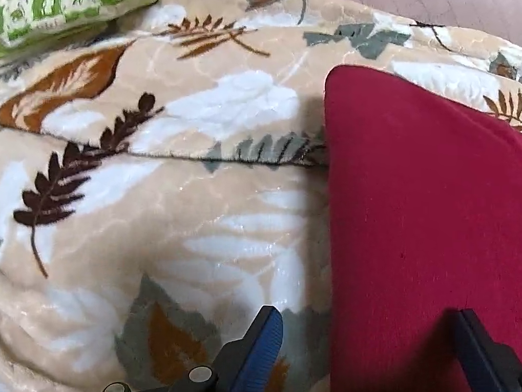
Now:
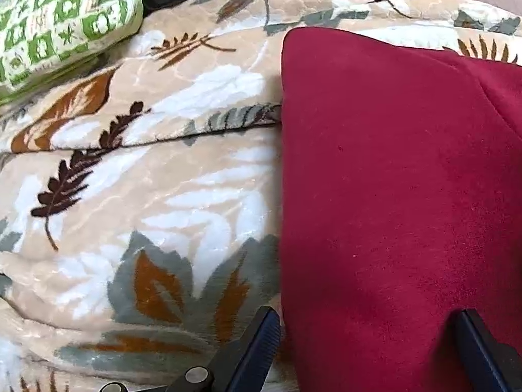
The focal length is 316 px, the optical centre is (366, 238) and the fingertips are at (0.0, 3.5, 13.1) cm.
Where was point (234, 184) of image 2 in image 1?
[267, 237]
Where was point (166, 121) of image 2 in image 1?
[186, 135]
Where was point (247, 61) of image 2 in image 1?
[281, 71]
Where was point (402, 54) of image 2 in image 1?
[453, 115]
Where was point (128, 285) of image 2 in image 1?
[141, 345]
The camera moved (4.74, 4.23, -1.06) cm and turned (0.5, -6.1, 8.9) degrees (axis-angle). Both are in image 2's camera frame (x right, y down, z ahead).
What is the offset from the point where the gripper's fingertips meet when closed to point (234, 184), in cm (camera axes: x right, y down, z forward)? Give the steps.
Match in image 1: (267, 237)
Lens distortion: too large to triangulate
Depth by eye ~ 18.8 cm
Right of the camera ~ -8.4 cm
Down from the camera ~ -3.4 cm
Offset = (right, down, depth) - fingertips = (-8.4, -3.4, 18.8) - (0.0, 3.5, 13.1) = (-8.4, -6.9, 5.7) cm
If I closed now, would that point be between the fingertips? no
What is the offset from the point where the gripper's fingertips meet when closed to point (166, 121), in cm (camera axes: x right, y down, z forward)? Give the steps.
Match in image 1: (186, 135)
Lens distortion: too large to triangulate
Depth by eye ~ 19.8 cm
Right of the camera ~ -15.6 cm
Down from the camera ~ -9.1 cm
Offset = (right, down, depth) - fingertips = (-15.6, -9.1, 19.8) - (0.0, 3.5, 13.1) = (-15.6, -12.6, 6.7) cm
If I closed now, would that point be between the fingertips? no
